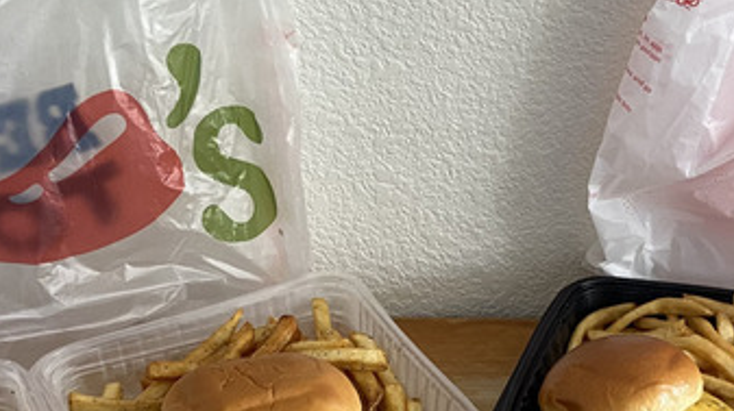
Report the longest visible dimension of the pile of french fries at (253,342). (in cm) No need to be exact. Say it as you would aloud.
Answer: eighteen centimetres
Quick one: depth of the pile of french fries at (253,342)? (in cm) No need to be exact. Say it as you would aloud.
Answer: seventy-five centimetres
